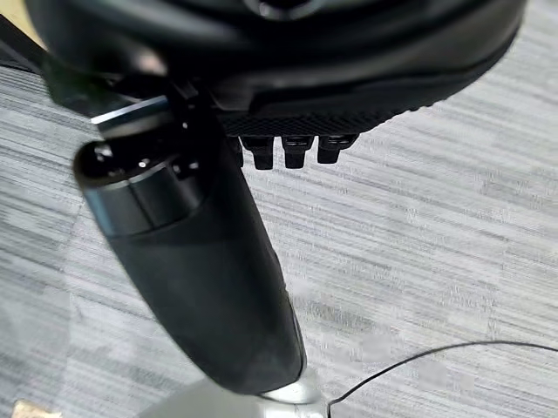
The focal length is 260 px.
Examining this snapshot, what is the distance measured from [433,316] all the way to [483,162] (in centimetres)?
37.1

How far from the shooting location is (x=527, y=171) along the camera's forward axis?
0.599 meters

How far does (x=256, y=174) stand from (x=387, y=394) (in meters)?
0.563

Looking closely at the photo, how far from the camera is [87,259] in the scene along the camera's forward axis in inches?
24.42

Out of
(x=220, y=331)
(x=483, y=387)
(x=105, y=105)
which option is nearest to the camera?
(x=105, y=105)

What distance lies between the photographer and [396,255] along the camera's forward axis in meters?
0.592

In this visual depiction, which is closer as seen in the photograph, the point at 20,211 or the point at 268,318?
the point at 268,318

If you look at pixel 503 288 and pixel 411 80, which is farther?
pixel 503 288

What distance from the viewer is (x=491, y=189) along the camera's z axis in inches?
23.56

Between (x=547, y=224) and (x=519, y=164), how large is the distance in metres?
0.149

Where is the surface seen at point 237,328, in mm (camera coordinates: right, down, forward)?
(-11, 31, 73)

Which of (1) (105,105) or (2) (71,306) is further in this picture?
(2) (71,306)

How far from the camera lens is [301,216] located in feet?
2.003

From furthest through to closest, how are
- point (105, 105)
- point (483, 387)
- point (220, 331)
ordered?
point (483, 387) → point (220, 331) → point (105, 105)

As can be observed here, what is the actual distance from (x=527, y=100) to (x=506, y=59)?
4.47 inches

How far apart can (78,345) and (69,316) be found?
0.069 meters

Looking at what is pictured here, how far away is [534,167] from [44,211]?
1161mm

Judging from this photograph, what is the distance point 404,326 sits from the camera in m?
0.575

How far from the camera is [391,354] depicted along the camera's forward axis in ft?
1.867

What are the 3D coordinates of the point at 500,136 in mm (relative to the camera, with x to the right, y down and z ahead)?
(521, -189, 611)

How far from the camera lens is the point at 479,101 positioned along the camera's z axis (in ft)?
2.045

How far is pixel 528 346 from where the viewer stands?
557mm

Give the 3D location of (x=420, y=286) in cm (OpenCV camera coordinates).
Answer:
(31.7, 15.5, 58.3)
